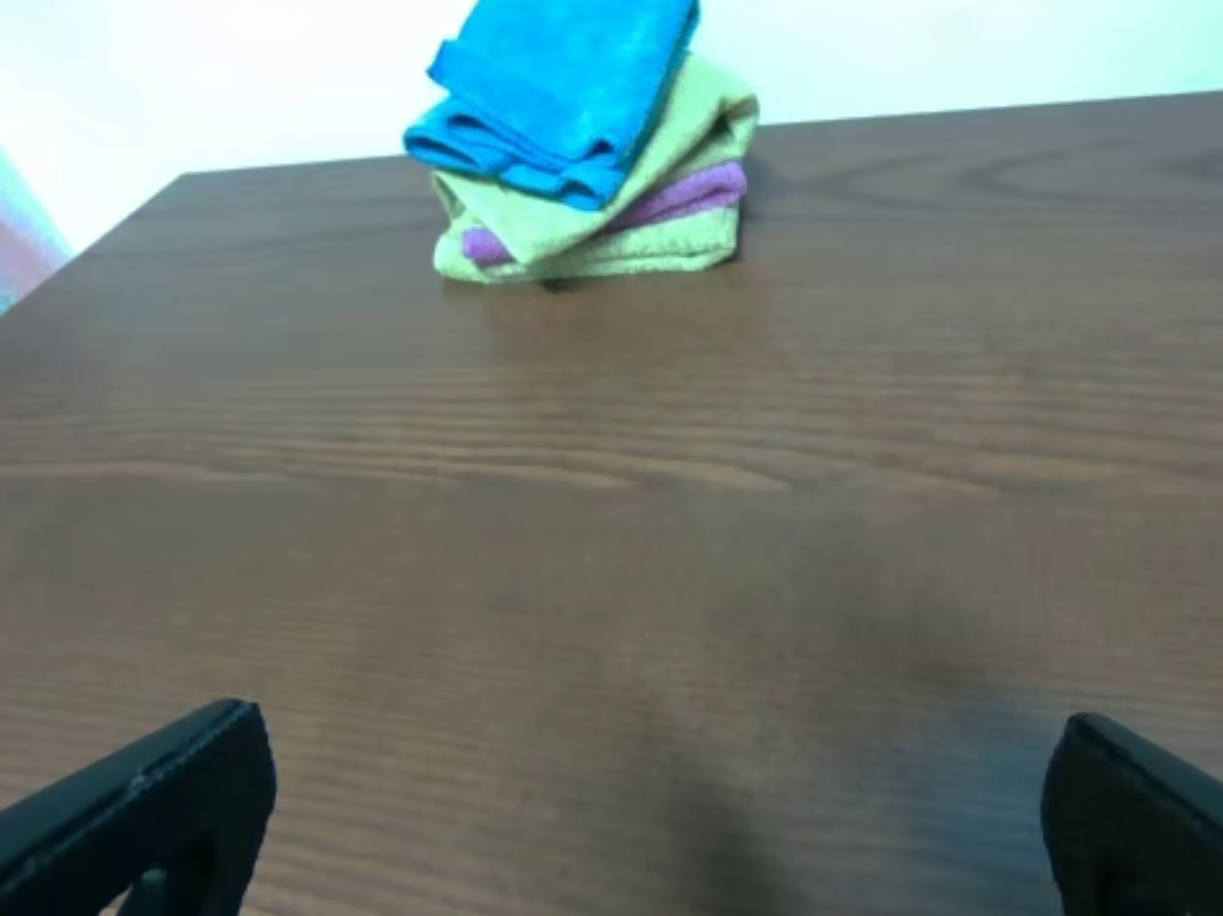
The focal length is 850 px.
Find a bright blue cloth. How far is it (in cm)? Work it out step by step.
Position in the image: (560, 61)
Edge pixels: (462, 36), (656, 111)
Apparent size = √((656 - 462)² + (111 - 36)²) = 208 px
Physical size ≈ 10.8 cm
Depth = focal length × physical size / apparent size = 850 × 10.8 / 208 = 44.1 cm
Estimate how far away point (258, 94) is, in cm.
65.2
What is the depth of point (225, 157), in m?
0.694
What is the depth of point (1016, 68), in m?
0.552
